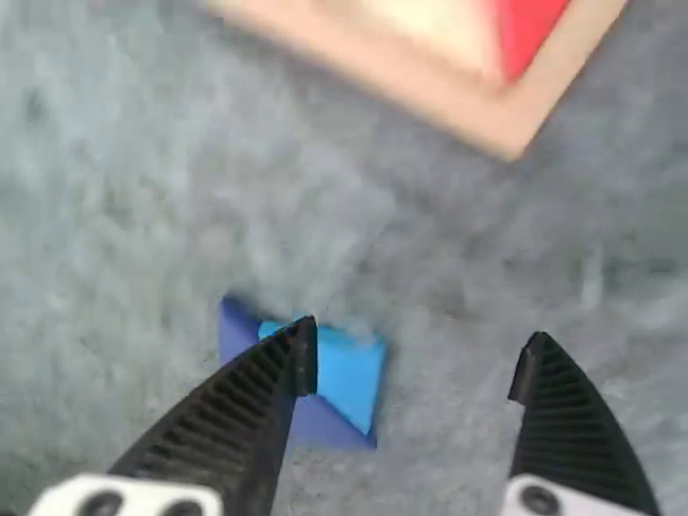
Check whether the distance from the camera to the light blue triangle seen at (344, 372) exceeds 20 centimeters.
No

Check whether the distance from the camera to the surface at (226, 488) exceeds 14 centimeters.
No

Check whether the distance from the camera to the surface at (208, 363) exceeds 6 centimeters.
Yes

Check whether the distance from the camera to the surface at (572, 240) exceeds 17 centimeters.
No

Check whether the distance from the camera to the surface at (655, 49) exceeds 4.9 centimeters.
Yes

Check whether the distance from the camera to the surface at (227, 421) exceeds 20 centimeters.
No

